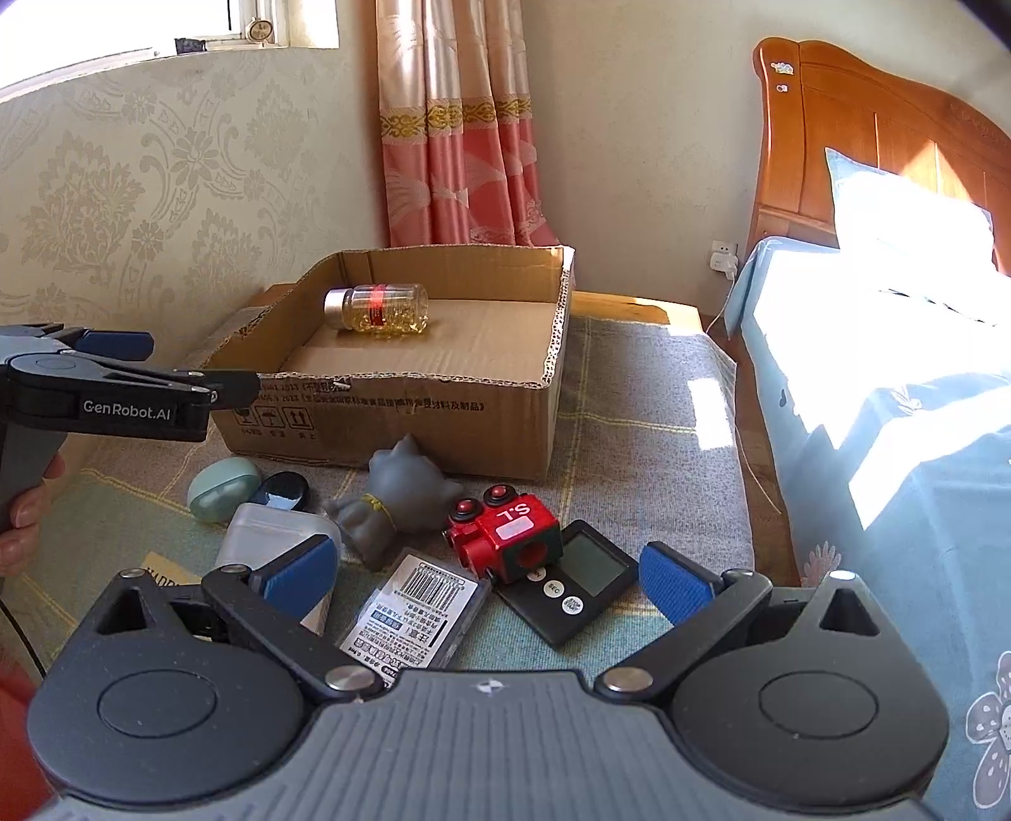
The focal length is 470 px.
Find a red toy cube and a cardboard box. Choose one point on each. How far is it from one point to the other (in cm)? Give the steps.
Red toy cube: pixel (507, 534), depth: about 23.4 cm
Cardboard box: pixel (475, 383), depth: about 25.7 cm
Gap across the image: about 8.0 cm
Depth gap = 25.7 - 23.4 = 2.3 cm
Distance = sqrt(gap across the image^2 + depth gap^2) = sqrt(8.0^2 + 2.3^2) = 8.3 cm
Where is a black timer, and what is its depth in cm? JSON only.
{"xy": [560, 597], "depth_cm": 23.4}
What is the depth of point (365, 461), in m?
0.316
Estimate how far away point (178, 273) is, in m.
0.441
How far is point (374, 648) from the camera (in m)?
0.215
